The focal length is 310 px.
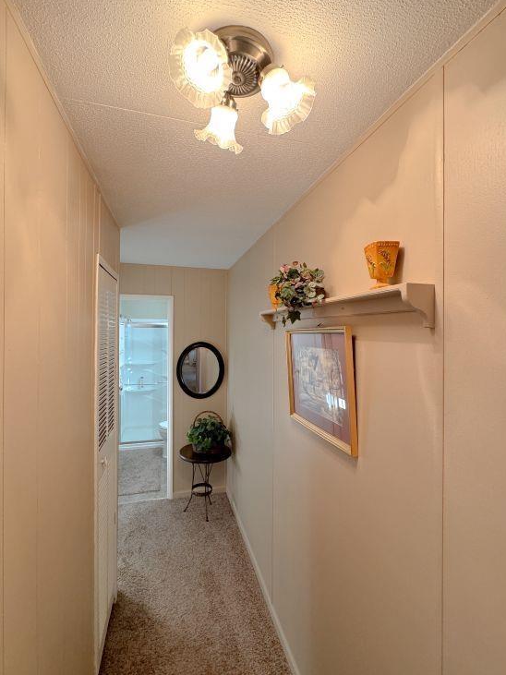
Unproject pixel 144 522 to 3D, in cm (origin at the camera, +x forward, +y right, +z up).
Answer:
(302, -105, -178)

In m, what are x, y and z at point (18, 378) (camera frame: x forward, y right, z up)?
(0.75, -0.57, -0.10)

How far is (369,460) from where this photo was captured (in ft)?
3.68

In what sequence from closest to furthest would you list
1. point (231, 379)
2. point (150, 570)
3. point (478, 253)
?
point (478, 253)
point (150, 570)
point (231, 379)

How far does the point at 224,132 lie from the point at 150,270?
284 centimetres

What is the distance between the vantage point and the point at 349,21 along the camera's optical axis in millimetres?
709

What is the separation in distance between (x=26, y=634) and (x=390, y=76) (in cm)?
179

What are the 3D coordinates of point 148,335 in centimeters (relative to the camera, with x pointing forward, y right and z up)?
(546, -185, 4)

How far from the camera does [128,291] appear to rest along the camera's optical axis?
340 centimetres

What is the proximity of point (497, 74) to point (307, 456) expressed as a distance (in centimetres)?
151

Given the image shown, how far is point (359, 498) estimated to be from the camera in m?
1.18

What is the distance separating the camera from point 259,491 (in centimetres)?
237

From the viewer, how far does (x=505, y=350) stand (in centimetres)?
68

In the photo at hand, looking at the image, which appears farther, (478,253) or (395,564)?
(395,564)

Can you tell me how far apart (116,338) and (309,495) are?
153cm

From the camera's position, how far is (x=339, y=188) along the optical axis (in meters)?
1.31

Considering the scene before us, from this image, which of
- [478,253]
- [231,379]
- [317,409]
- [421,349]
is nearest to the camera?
[478,253]

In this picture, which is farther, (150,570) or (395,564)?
(150,570)

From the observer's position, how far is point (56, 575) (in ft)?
3.40

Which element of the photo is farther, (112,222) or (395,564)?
(112,222)

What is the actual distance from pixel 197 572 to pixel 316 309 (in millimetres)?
2273

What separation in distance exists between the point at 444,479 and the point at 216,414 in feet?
9.87

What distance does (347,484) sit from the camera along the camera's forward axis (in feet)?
4.11
